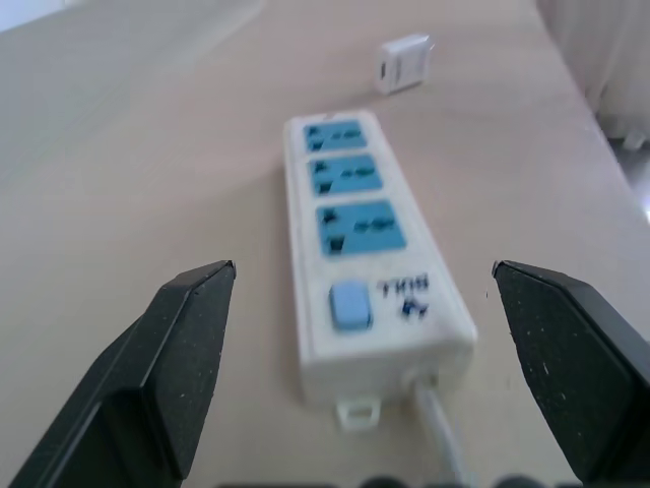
1. Which object is larger in real-world size, the charger or the strip?
Options: the charger | the strip
the strip
2. Seen from the camera, does the strip have to move closer or farther to get over to the charger?
Options: closer | farther
farther
3. To get to the strip, does the charger need to travel up or down in the frame?
Options: down | up
down
